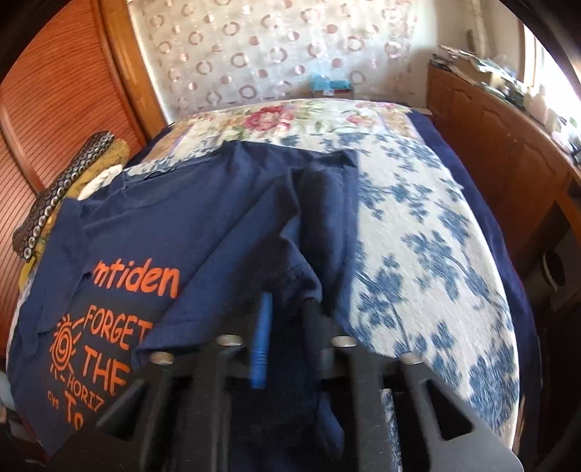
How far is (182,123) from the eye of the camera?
1.089m

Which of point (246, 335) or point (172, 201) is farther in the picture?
point (172, 201)

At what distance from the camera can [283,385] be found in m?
0.092

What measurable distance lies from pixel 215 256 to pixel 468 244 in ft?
0.623

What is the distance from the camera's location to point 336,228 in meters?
0.138

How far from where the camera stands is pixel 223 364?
6.3cm

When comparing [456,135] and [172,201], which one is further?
[456,135]

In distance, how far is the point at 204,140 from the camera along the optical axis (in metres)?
0.910

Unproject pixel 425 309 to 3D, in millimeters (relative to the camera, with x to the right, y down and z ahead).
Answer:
(87, 42, 114)

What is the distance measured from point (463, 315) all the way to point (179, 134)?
123.8 centimetres

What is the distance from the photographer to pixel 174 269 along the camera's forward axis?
148 mm

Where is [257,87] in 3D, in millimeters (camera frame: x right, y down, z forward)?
(-224, -1296, 1561)

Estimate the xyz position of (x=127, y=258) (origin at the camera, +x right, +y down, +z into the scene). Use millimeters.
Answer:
(-140, 16, 164)

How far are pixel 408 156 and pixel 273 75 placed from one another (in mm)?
1804

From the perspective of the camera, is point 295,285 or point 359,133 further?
point 359,133

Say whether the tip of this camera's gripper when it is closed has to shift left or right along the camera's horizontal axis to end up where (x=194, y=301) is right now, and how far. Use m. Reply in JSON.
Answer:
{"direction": "left", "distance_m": 0.057}

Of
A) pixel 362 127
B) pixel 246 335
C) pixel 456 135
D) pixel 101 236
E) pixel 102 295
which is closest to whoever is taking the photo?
pixel 246 335

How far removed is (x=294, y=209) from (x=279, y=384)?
0.365ft

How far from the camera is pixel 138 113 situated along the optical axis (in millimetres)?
928

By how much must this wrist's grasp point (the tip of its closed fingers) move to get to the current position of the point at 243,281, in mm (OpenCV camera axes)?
(-26, -12, 4)

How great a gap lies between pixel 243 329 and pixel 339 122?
38.35 inches

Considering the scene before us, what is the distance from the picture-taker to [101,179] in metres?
0.306

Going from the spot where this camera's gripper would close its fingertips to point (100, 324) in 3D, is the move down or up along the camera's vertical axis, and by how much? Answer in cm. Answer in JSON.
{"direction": "down", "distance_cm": 3.0}

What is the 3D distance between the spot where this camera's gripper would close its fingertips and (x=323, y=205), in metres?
0.067

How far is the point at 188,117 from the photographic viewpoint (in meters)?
1.146

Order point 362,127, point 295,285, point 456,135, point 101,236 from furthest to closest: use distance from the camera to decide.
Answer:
point 456,135 → point 362,127 → point 101,236 → point 295,285

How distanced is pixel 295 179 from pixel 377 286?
10.6 centimetres
